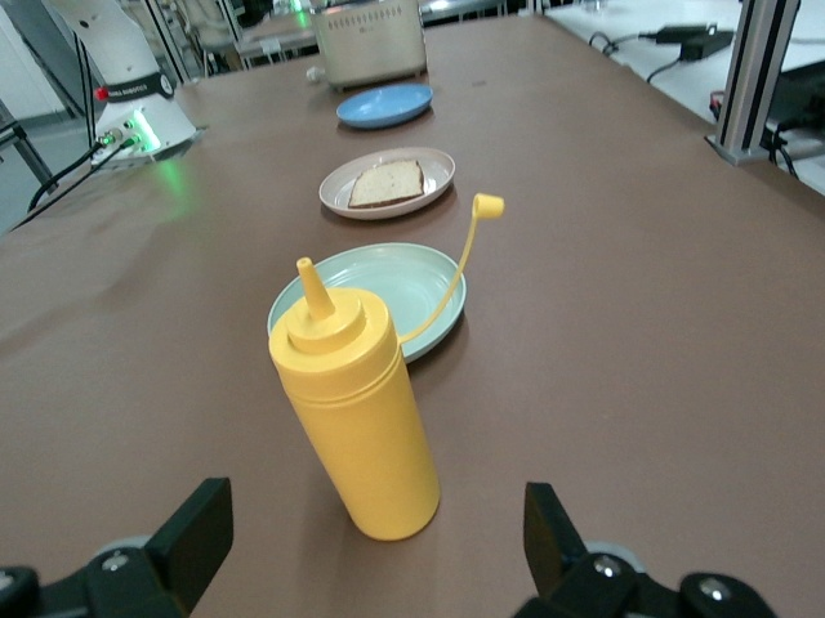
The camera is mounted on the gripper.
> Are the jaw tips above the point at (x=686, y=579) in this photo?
Yes.
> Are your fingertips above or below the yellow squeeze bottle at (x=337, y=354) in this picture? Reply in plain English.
The fingertips appear below the yellow squeeze bottle at (x=337, y=354) in the picture.
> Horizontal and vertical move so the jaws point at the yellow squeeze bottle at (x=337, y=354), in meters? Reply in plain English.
The gripper is lined up with the yellow squeeze bottle once it moves 0.024 m left and 0.033 m up.
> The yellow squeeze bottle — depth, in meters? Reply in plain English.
The yellow squeeze bottle appears at a camera distance of 0.222 m.
